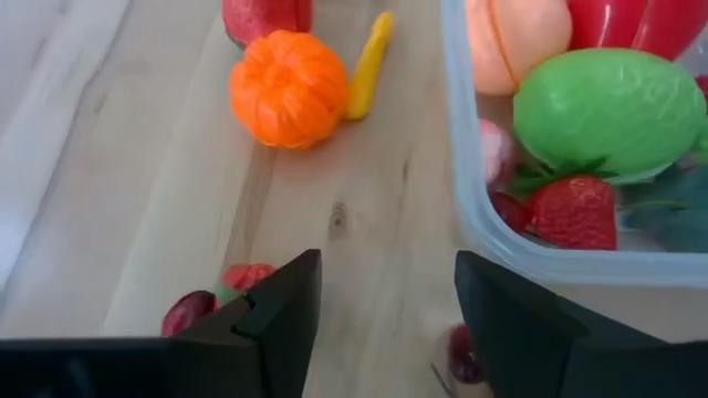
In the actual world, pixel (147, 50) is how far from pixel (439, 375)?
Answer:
The 3D distance between pixel (147, 50) and pixel (439, 375) comes to 22.5 cm.
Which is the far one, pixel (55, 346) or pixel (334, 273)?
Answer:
In this photo, of pixel (55, 346) and pixel (334, 273), the more distant one is pixel (334, 273).
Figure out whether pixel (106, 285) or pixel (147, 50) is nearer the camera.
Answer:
Out of pixel (147, 50) and pixel (106, 285), closest to the camera is pixel (106, 285).
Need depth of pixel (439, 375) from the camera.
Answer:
The depth at pixel (439, 375) is 14.2 cm.
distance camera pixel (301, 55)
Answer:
The estimated depth of pixel (301, 55) from the camera is 15.0 cm.
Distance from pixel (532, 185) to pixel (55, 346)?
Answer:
Straight-line distance, pixel (55, 346) to pixel (532, 185): 15.3 cm.
